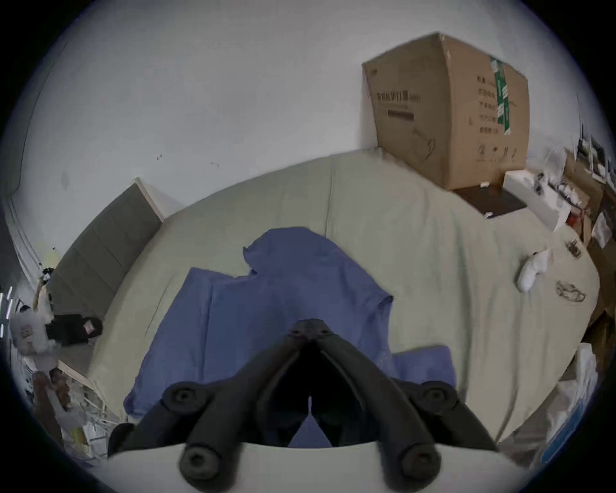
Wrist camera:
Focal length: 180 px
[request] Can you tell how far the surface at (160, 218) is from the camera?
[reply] about 101.3 cm
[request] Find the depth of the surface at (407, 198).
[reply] about 45.4 cm
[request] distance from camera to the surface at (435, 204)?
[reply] about 40.8 cm
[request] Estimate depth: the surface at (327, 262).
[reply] about 35.3 cm
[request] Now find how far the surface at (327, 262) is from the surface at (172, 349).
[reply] about 39.0 cm
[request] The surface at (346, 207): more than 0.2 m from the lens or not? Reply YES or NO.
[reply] YES
